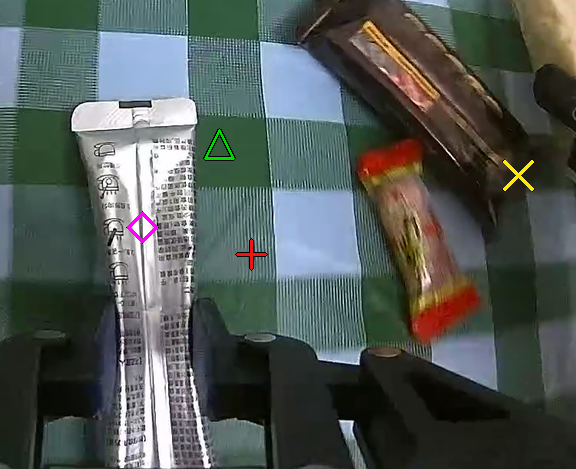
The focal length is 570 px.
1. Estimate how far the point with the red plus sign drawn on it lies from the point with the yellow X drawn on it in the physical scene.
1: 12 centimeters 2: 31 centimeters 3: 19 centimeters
1
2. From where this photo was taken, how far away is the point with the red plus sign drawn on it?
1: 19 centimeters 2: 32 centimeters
1
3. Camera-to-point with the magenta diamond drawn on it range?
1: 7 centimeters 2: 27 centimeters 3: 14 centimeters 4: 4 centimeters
3
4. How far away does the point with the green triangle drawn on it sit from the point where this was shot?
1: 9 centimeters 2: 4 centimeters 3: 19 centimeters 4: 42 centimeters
3
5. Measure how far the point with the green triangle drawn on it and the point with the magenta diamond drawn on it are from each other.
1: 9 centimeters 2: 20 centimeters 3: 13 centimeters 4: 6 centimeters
4
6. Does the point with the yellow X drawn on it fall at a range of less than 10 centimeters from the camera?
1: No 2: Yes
1
